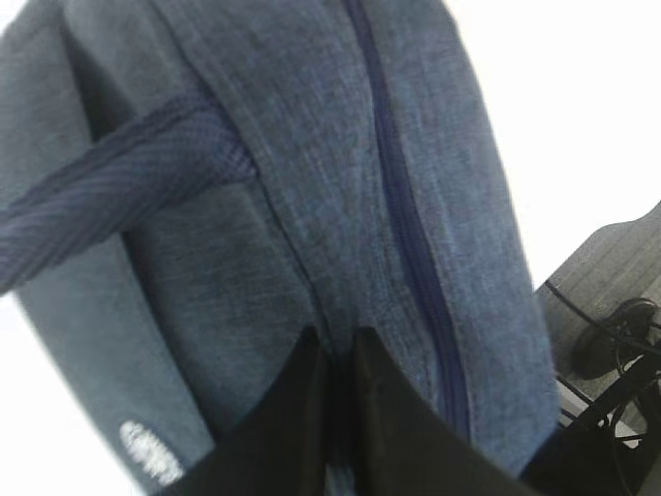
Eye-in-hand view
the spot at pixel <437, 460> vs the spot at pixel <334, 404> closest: The spot at pixel <437, 460>
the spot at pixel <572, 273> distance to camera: 131 cm
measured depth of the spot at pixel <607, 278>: 135 cm
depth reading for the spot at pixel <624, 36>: 40 cm
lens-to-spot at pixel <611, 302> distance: 136 cm
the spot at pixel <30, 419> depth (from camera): 27 cm
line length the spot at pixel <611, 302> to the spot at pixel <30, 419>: 142 cm
